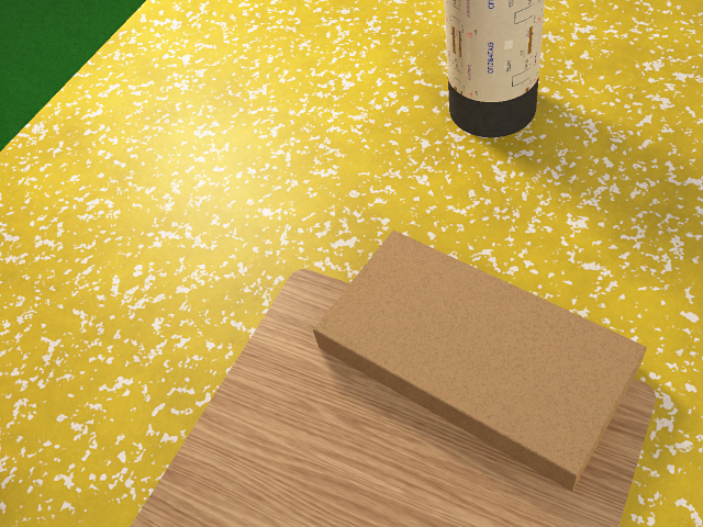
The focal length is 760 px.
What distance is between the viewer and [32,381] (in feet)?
1.855

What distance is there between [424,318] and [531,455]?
115 mm

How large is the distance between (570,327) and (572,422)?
67 millimetres

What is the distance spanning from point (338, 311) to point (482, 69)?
0.224 metres

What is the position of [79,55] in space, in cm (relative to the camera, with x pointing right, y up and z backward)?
(-79.0, 60.5, -224.2)

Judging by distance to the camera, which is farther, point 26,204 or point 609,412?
point 26,204

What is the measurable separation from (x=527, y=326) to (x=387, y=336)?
94mm

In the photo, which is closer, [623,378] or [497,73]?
[623,378]

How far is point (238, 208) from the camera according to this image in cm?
64.0

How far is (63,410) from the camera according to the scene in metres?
0.547

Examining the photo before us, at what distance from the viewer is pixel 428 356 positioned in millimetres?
500

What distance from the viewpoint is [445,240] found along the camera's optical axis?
589mm

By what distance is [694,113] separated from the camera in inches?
24.90

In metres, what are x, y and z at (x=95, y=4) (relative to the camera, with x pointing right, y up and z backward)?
(-0.794, 0.802, -2.389)

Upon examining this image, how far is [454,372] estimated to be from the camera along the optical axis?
0.490 meters

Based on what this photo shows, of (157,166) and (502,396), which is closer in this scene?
(502,396)

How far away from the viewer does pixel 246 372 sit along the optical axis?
543 mm

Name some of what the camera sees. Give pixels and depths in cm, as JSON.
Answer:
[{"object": "box", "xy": [482, 355], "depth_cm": 49.5}]
